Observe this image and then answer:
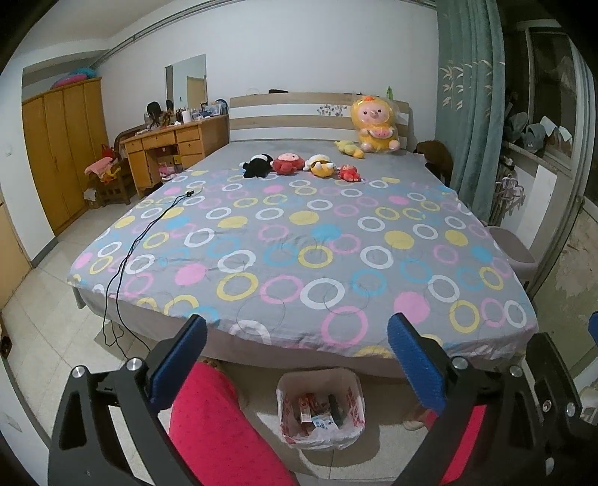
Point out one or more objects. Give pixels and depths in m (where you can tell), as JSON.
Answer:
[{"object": "desk", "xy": [176, 145], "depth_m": 1.989}, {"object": "stool", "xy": [512, 254]}, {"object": "black cable", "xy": [135, 243]}, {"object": "large bed", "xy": [307, 239], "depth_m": 0.744}]

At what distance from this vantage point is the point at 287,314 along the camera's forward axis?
502 mm

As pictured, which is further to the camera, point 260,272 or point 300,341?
point 260,272

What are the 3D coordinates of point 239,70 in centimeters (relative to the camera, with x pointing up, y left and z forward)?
(185.6, 59.5, 176.2)

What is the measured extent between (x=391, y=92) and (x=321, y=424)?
247.3cm

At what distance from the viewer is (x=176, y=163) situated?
6.902 ft

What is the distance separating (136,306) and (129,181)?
2441 millimetres

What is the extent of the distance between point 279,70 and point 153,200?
1.746m

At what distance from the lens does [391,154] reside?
1.697 meters

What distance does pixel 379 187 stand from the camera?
3.659 feet

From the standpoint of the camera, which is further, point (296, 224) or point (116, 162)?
point (116, 162)

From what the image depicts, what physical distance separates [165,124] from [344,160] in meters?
2.047

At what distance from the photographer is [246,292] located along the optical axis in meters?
0.555

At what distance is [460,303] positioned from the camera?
49.3 centimetres

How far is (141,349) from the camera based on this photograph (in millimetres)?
844

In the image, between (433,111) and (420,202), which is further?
(433,111)

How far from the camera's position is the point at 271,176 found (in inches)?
49.10

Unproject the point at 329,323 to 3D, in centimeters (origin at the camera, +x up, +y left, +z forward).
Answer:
(-15.8, -7.1, 48.1)
